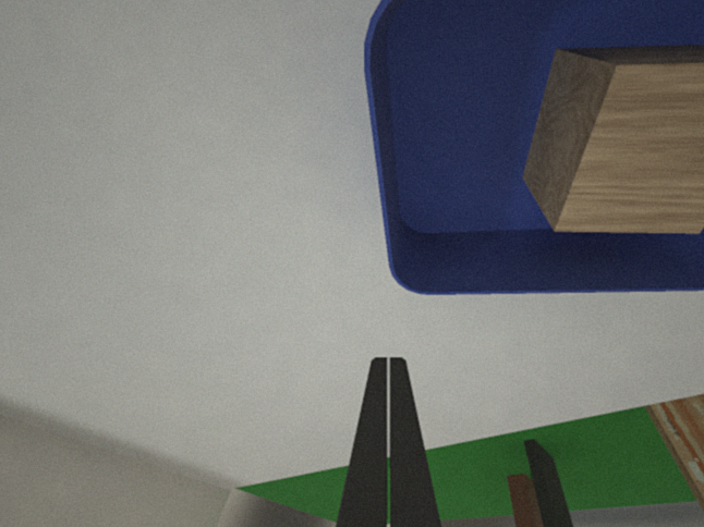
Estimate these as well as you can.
- Need the left-right offset of the bin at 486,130 wrt the fingertips. Answer in millimeters.
- Right by 54 millimetres
- I need to line up with the cube. How far sideways in millimeters?
- Right by 93 millimetres
- How far is the cube beyond where the jaws currently end, along the gripper axis in millimeters?
- About 45 millimetres
- left/right distance from the fingertips to the point at 488,307
Answer in millimeters.
- Right by 85 millimetres
- Give me the depth of the bin. Answer in millimeters.
- About 166 millimetres
- My fingers vs the point at 668,305: how far apart, left to right in millimeters?
- Right by 223 millimetres
